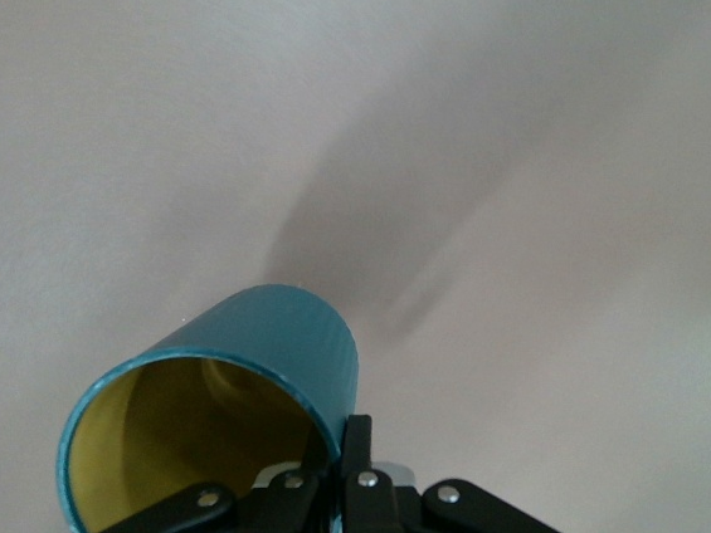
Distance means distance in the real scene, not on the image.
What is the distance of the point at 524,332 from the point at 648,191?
113 millimetres

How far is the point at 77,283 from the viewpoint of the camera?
10.31 inches

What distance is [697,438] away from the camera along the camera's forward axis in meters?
0.354

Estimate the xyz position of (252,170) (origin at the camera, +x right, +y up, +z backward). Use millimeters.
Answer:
(-53, 50, -254)

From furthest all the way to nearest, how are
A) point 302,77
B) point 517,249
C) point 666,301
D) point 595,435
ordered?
point 595,435 > point 666,301 > point 517,249 > point 302,77

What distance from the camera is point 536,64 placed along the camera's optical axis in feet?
0.831

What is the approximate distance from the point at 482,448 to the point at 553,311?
107mm

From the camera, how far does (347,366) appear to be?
181 millimetres

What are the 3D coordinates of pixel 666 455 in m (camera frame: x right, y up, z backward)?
(0.234, -0.143, -0.355)

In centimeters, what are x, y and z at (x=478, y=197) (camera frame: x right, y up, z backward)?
(7.0, 3.9, -27.3)

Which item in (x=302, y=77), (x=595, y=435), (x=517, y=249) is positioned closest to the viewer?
(x=302, y=77)

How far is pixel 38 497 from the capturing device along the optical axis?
30.0cm

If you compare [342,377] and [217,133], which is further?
[217,133]

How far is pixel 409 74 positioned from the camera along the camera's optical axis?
0.248 m

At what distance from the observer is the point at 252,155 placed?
251 mm

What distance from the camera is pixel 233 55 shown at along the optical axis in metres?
0.235

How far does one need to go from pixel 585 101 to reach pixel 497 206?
7.5 cm

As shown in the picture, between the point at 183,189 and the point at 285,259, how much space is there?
0.064 metres

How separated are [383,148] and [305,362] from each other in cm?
15.1

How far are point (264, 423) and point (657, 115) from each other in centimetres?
26.9

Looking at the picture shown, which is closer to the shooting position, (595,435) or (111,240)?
(111,240)

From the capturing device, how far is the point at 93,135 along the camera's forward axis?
240 mm

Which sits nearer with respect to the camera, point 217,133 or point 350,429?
point 350,429
